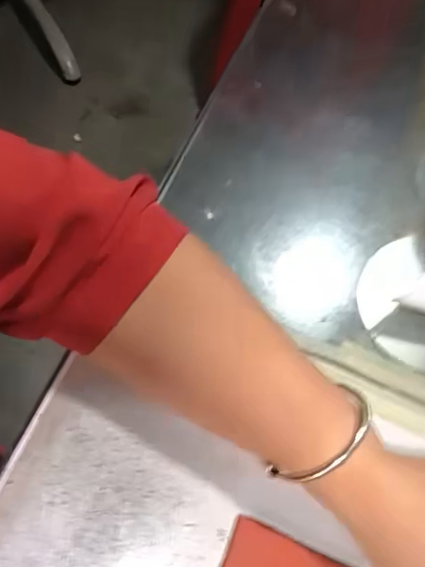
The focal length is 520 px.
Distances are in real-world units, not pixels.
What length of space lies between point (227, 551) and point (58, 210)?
7.42 inches

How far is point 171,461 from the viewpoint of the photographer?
272 millimetres

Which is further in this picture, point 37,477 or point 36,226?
point 37,477

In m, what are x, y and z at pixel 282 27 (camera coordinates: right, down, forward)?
(0.051, -0.193, 0.440)

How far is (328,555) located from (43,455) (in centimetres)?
16.0

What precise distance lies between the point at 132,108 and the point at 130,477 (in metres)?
1.351

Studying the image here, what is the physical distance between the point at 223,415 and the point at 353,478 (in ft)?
0.220

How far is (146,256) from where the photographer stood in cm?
26.0

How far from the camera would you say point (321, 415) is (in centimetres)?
24.7

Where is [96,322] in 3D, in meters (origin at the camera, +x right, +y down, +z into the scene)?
(-0.061, 0.021, 0.265)

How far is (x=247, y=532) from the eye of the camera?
260mm

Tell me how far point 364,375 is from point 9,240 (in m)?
0.206

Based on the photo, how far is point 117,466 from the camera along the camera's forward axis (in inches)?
10.54

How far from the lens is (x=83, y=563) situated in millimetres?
245

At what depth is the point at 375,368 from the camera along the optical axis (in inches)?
12.11

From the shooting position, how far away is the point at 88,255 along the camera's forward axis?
242 millimetres

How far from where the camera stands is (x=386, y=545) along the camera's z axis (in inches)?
9.08

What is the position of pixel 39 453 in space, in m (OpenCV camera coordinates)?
(-0.095, 0.093, 0.266)
